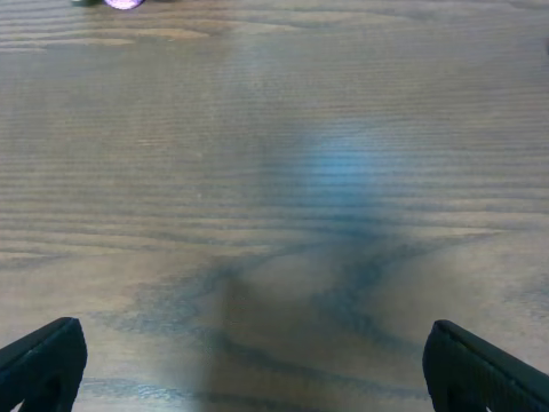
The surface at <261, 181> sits 23 centimeters from the camera.
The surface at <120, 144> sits 25 centimeters from the camera.
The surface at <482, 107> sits 25 centimeters from the camera.
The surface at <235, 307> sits 20 centimeters from the camera.
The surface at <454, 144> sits 24 centimeters from the camera.
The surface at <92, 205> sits 23 centimeters from the camera.
